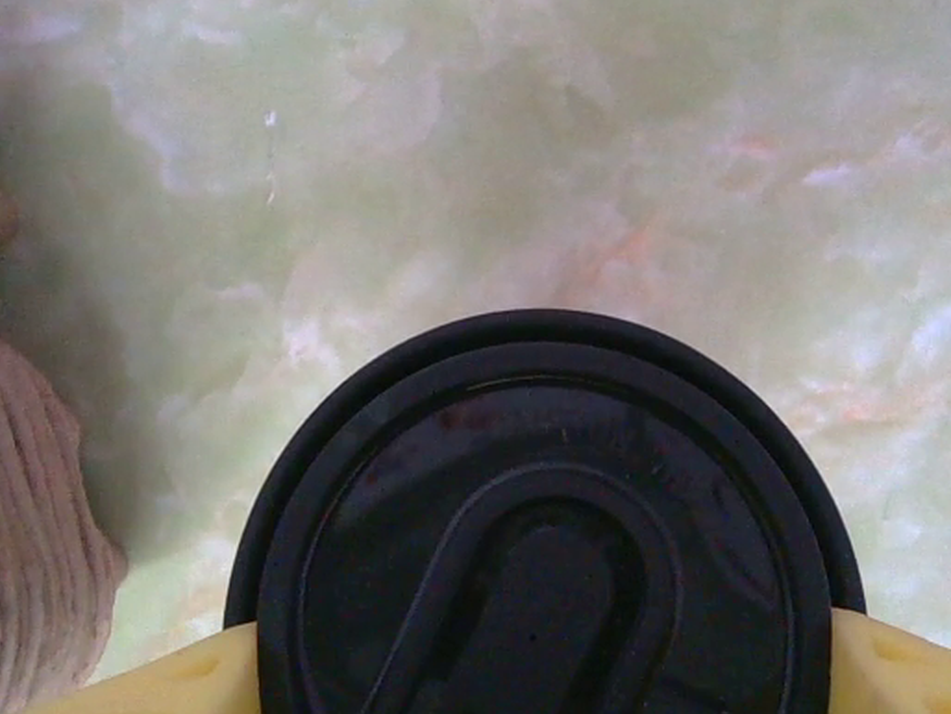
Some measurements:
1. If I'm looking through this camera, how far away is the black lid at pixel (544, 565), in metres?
0.086 meters
